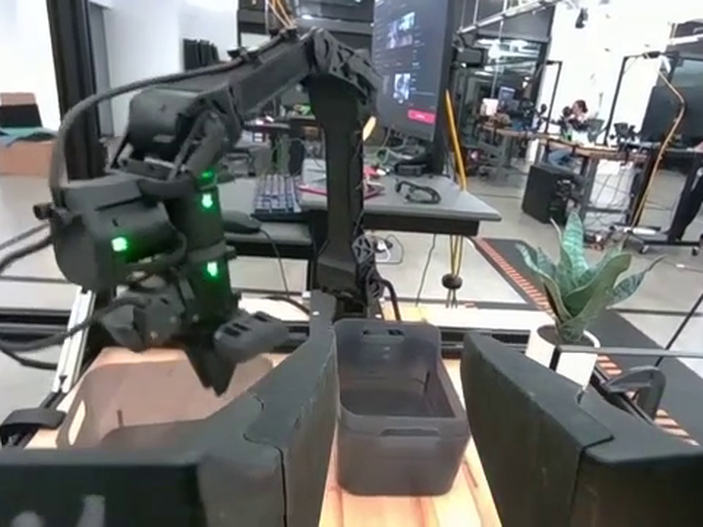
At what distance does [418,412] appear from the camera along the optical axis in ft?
2.008

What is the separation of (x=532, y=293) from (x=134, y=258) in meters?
3.170

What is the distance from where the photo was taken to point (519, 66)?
5228 mm

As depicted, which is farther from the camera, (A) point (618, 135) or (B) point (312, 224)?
(A) point (618, 135)

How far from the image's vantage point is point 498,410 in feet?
0.275

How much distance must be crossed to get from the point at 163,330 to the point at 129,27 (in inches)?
221.89

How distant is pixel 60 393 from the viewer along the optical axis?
1.940 ft

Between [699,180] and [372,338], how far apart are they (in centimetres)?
471.9

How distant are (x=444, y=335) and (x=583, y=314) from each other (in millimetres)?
233

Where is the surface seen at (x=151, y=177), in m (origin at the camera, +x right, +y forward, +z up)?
(-0.154, 0.367, 0.066)

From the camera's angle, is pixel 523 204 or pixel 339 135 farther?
pixel 523 204

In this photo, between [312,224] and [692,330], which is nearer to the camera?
[312,224]

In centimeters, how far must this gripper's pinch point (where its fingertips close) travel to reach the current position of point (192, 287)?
33.1

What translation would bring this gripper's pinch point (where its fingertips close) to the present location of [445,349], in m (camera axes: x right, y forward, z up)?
(0.138, 0.644, -0.118)

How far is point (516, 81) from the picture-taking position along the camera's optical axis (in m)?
5.272

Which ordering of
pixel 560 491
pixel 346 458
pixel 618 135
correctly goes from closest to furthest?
pixel 560 491 → pixel 346 458 → pixel 618 135

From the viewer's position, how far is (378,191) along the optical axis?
119.9 centimetres

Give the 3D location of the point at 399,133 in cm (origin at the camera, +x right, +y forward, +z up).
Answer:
(12.1, 119.8, 32.8)

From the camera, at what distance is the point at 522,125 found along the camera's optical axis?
5.288 m

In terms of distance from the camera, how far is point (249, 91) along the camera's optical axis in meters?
0.420

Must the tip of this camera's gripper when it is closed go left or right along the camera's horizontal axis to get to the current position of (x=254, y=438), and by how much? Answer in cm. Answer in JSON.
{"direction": "left", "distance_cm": 2.5}

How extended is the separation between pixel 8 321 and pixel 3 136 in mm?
5363

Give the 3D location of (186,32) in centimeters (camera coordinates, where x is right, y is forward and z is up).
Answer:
(-173.0, 499.5, 242.5)

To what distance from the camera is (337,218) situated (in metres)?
0.658

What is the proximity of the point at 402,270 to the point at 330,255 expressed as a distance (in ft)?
8.164

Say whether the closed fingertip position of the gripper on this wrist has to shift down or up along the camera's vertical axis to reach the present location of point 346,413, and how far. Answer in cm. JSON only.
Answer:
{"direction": "down", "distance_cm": 12.6}

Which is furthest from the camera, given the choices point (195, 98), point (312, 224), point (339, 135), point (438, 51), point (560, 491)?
point (312, 224)
